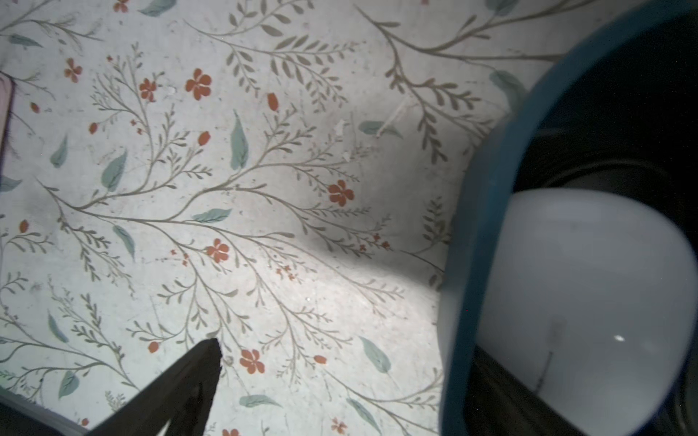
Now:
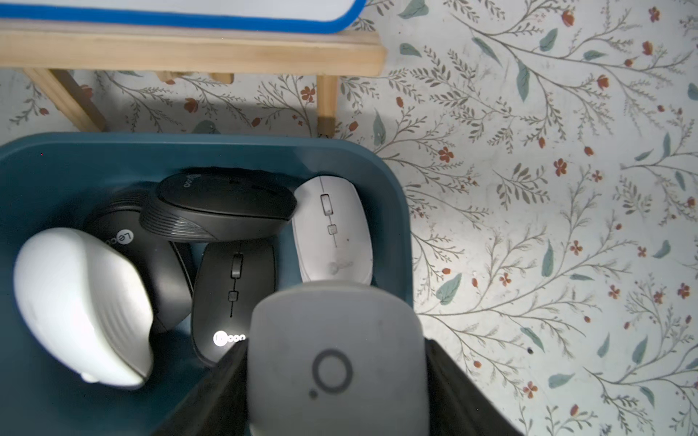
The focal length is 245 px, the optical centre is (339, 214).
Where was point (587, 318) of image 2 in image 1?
out of view
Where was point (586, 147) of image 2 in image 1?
out of view
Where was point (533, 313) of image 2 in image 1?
out of view
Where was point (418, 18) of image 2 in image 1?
out of view
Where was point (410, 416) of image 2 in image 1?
moved
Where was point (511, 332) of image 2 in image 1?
out of view
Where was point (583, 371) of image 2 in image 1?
out of view
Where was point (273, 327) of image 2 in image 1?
moved
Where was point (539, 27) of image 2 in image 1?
out of view
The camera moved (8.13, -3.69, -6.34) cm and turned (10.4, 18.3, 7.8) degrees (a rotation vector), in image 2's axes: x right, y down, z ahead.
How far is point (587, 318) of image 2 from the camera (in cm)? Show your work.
Match in image 1: out of view, so can't triangulate
Depth: about 25.2 cm
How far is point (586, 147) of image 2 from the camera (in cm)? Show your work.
Match in image 1: out of view, so can't triangulate
Depth: about 25.9 cm
